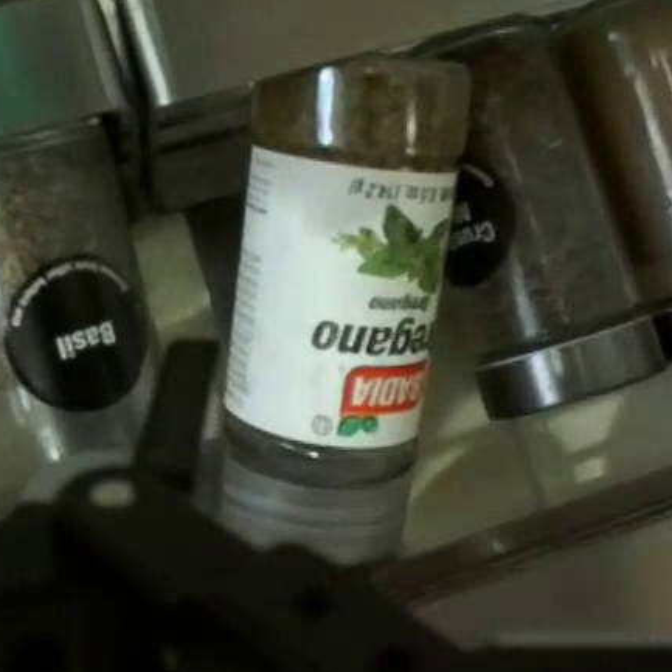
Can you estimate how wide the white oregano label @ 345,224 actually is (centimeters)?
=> 4.0
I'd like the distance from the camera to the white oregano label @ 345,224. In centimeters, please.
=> 22.2
